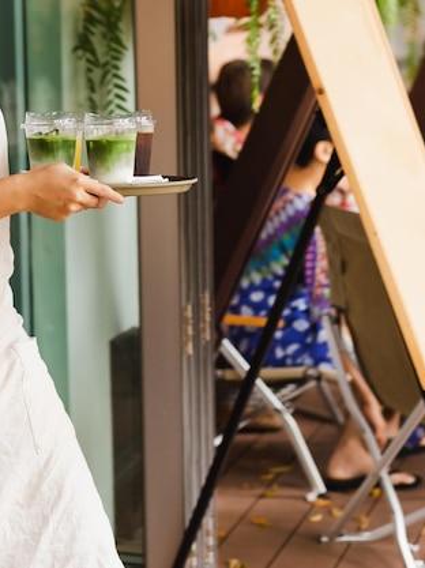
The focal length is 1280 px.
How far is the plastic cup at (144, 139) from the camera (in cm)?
192.2
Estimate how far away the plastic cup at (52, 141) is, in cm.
174.0
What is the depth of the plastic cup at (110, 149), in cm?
179.4
